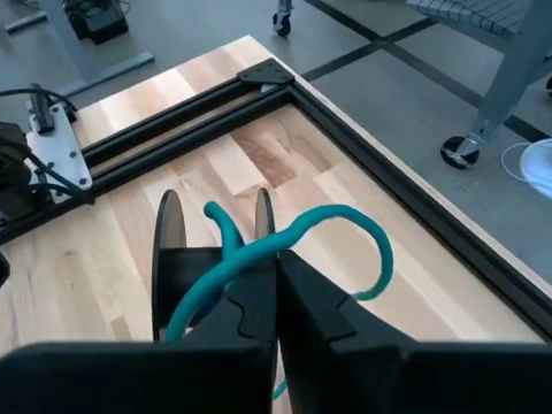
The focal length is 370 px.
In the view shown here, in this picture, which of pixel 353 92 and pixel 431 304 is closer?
pixel 431 304

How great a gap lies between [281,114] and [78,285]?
0.327m

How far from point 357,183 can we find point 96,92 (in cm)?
186.4

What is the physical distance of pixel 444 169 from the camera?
1.424 meters

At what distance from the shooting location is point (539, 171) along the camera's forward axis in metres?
1.364

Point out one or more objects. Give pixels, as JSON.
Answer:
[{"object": "green cord", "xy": [384, 255]}]

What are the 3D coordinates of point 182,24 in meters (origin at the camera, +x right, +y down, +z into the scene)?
(-0.570, -1.106, 2.186)

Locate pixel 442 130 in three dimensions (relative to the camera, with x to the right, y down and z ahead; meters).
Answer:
(0.650, -0.303, 1.535)

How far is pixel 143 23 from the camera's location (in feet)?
7.342

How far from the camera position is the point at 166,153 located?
0.458 meters

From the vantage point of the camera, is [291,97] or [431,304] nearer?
[431,304]

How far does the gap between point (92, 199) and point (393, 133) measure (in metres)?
1.338

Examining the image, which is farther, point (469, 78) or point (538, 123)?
point (469, 78)

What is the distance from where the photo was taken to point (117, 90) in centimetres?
185.1

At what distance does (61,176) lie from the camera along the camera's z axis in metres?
0.418

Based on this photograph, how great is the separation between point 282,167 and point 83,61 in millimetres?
1838

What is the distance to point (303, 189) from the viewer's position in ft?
1.415

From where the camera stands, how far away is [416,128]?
5.092 feet
